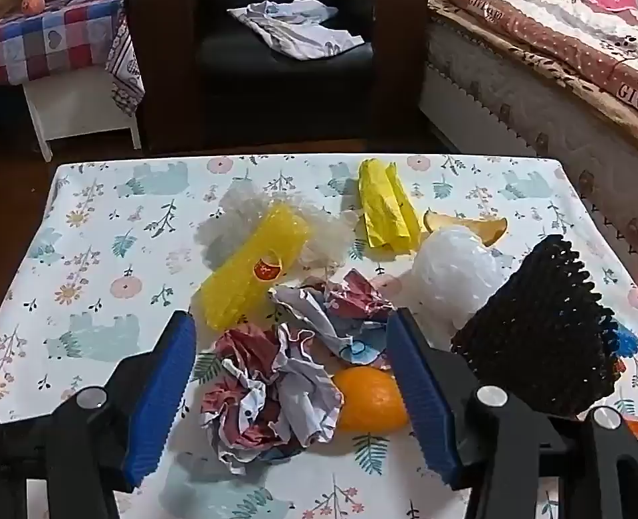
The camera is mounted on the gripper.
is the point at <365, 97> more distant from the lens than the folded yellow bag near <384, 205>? yes
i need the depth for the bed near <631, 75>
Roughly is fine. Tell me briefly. Somewhere near 23 inches.
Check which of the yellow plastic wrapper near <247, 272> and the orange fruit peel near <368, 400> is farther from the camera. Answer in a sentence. That would be the yellow plastic wrapper.
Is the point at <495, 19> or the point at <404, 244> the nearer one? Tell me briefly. The point at <404, 244>, it seems.
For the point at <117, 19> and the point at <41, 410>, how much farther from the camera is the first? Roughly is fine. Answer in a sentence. The point at <117, 19> is 29 inches farther back.
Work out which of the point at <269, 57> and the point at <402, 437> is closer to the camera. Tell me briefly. Closer: the point at <402, 437>
